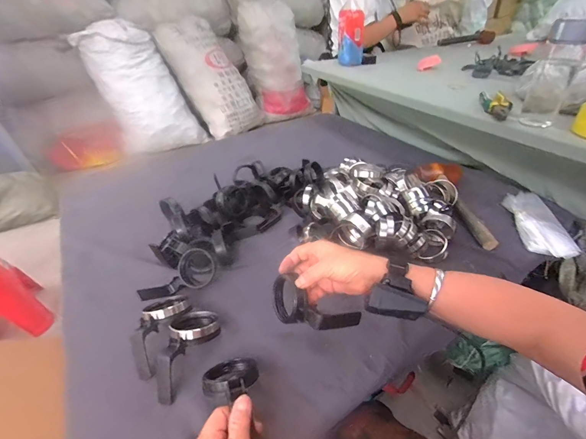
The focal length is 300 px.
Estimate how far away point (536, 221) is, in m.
0.63
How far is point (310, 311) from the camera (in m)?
0.38
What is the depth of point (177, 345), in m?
0.42
